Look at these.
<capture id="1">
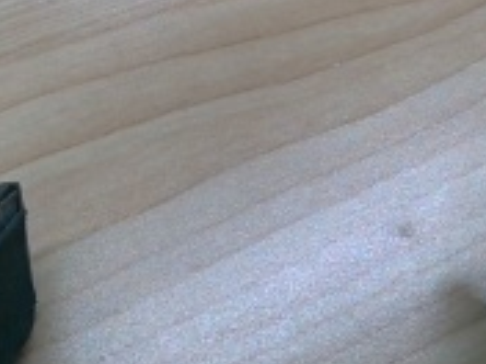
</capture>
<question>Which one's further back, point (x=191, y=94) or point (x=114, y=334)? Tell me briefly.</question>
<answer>Point (x=191, y=94) is further.</answer>
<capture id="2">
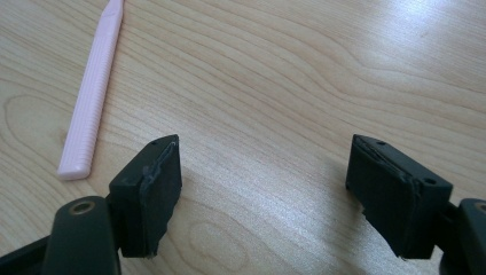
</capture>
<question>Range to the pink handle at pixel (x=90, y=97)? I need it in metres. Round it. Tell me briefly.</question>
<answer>0.12 m from the camera.</answer>
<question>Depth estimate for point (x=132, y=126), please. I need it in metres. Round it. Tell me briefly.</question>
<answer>Looks like 0.12 m.</answer>
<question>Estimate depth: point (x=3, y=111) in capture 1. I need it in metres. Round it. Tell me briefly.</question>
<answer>Close to 0.12 m.</answer>
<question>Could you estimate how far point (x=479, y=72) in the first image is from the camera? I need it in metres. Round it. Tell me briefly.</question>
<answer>It's roughly 0.13 m from the lens.</answer>
